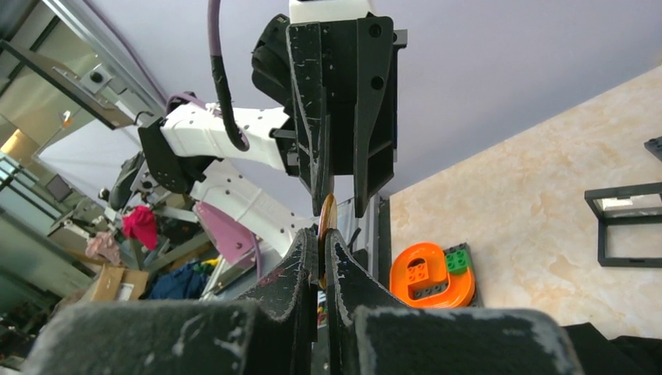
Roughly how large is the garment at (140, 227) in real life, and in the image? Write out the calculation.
Real span ~ 28.5 cm
Opposite edges: (140, 205), (140, 241)
Span in the image = 241 - 205 = 36 px
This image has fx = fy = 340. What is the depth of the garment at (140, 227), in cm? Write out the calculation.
Depth = focal length * real span / span in the image = 340 * 28.5 / 36 = 269.2 cm
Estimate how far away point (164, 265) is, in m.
2.947
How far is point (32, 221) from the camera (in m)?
3.580
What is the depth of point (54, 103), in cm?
303.3
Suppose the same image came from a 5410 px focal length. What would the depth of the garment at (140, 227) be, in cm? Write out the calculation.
Depth = focal length * real span / span in the image = 5410 * 28.5 / 36 = 4282.9 cm
